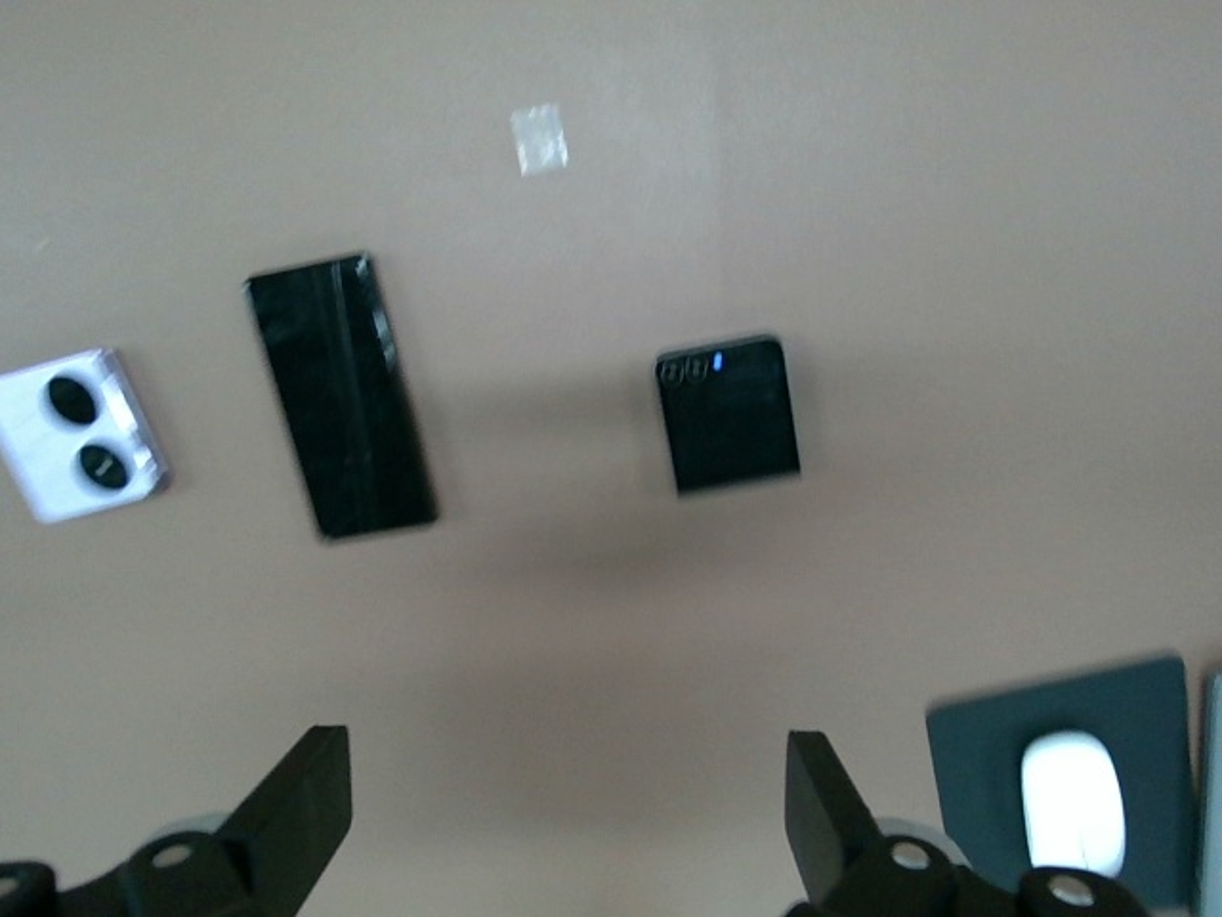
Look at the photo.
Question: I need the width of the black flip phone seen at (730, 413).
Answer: The estimated width of the black flip phone seen at (730, 413) is 6.9 centimetres.

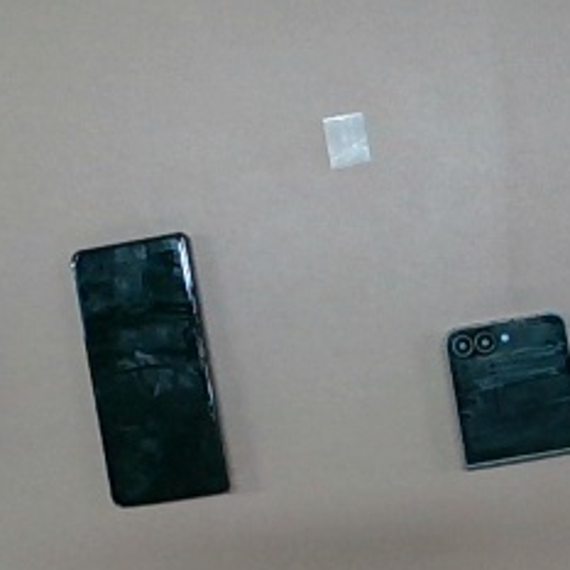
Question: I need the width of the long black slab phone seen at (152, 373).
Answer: The estimated width of the long black slab phone seen at (152, 373) is 7.3 centimetres.

